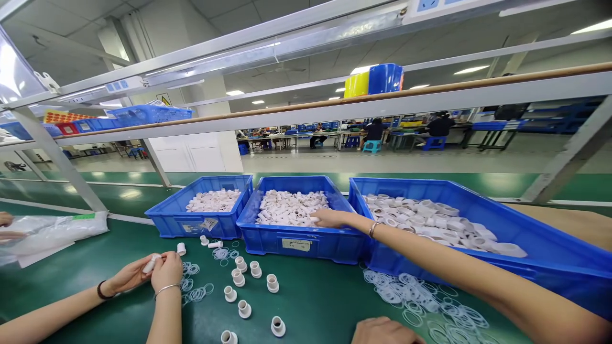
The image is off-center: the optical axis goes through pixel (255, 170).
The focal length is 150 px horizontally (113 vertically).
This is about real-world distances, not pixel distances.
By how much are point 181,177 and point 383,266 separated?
6.397 ft

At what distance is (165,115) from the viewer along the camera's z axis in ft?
2.14

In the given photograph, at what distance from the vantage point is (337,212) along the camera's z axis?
0.39m

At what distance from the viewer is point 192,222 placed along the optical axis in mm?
586

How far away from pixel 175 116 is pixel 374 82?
746 mm

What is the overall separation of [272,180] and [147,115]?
27.45 inches

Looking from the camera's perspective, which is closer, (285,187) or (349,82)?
(349,82)

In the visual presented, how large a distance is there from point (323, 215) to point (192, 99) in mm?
2651

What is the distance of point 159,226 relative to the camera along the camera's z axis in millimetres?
610

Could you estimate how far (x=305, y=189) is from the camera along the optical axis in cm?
86.1

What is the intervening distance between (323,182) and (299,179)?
0.409ft

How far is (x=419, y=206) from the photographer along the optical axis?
0.62 m

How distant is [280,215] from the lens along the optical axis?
24.49 inches

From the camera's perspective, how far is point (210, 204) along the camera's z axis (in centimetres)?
82.5

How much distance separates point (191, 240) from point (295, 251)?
0.41 metres

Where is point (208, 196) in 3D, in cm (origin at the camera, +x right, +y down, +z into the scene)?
(-28.4, 20.5, 90.1)

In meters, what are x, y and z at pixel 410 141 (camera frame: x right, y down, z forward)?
(4.819, -1.219, 4.632)

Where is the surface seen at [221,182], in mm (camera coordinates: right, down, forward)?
(-230, 99, 1004)

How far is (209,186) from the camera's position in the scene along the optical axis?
1.01m
